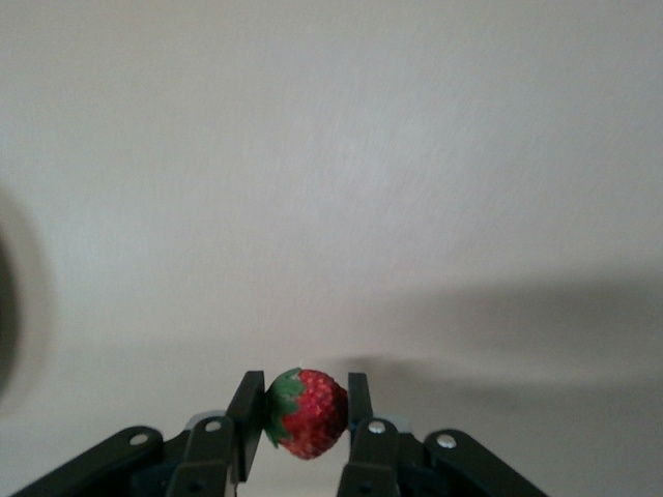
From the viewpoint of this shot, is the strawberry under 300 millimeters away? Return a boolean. True
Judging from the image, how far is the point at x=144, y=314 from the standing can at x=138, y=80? No standing can visible
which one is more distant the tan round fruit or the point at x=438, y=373 Not in view
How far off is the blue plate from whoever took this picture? Not in frame
